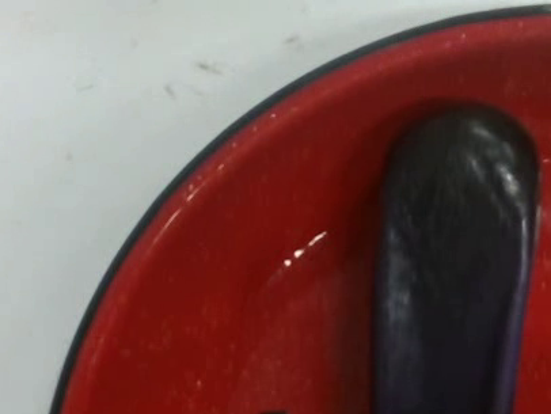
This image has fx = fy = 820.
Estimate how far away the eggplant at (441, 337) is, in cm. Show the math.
Real size ≈ 3.4 cm
Edge pixels: (372, 332), (520, 344)
Size in the image = √((520 − 372)² + (344 − 332)²) = 148 px
Distance from the camera = focal length × real size / size in the image = 820 × 3.4 / 148 = 18.8 cm
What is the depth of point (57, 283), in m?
0.245
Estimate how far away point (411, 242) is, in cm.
19.4
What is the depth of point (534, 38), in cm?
19.4
